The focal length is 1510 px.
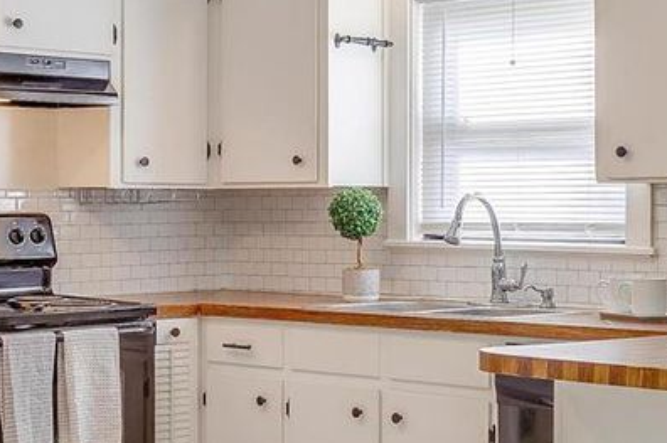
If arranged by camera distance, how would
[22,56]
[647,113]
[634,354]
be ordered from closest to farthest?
[634,354]
[647,113]
[22,56]

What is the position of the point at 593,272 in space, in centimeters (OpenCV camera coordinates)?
(81, 16, 467)

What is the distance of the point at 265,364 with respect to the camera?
192 inches

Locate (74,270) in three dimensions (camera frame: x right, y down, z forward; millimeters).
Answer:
(-917, 173, 5460)

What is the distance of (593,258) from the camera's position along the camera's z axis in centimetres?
467

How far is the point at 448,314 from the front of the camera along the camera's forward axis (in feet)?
14.7

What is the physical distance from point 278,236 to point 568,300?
1.39m

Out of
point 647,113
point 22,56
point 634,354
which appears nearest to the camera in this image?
point 634,354

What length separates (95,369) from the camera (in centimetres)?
465

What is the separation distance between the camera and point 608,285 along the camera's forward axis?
452cm

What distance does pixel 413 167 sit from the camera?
5.35 metres

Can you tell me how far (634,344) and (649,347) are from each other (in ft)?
0.28

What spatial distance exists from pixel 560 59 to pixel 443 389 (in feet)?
4.08

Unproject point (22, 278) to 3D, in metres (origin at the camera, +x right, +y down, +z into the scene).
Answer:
(-1.04, 0.19, 5.18)

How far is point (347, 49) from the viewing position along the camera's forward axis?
524 cm

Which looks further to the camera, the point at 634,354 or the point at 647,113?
the point at 647,113

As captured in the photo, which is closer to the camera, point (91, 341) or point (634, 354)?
point (634, 354)

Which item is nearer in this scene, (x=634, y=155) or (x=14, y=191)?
(x=634, y=155)

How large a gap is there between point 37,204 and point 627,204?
209cm

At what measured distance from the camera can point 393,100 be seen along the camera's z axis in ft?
17.6

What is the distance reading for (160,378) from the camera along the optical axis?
16.4 feet

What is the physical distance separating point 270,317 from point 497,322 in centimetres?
97

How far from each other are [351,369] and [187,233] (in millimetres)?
1457
